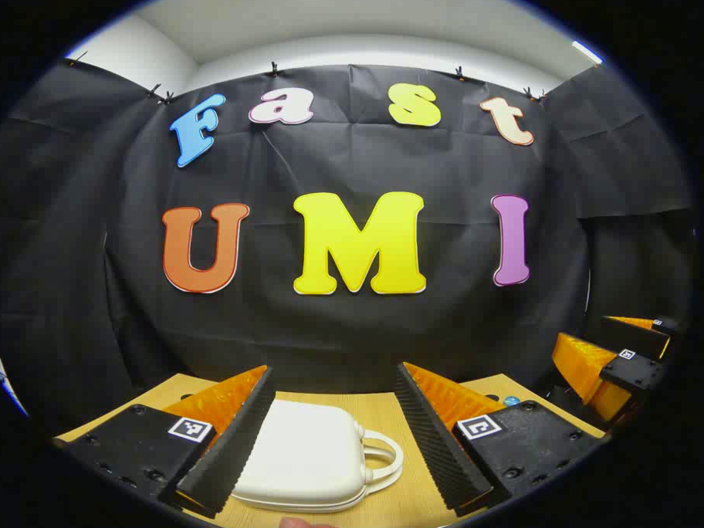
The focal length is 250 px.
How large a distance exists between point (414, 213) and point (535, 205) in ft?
1.52

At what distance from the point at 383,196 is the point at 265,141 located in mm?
405

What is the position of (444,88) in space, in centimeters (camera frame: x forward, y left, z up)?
(67.5, -37.8, 78.4)

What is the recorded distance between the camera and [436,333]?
0.66 meters

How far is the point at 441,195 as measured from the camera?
661 mm

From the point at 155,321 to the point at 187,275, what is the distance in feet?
0.77

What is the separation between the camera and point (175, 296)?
0.60 meters

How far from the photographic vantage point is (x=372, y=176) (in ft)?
2.12

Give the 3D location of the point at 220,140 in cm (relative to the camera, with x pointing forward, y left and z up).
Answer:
(61.2, 42.0, 45.7)

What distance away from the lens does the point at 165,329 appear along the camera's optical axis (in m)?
0.59

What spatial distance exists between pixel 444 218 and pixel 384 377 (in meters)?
0.55

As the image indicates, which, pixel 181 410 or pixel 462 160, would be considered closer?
pixel 181 410

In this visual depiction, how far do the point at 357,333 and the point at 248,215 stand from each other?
18.60 inches

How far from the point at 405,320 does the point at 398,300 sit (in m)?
0.07

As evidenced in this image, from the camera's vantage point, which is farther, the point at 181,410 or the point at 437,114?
the point at 437,114

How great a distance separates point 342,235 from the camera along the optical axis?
0.64m

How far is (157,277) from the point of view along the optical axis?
1.935 feet

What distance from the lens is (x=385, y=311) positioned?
645mm

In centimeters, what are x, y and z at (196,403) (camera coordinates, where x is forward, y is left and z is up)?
(6.9, 6.2, -6.5)

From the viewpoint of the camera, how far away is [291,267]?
0.63m
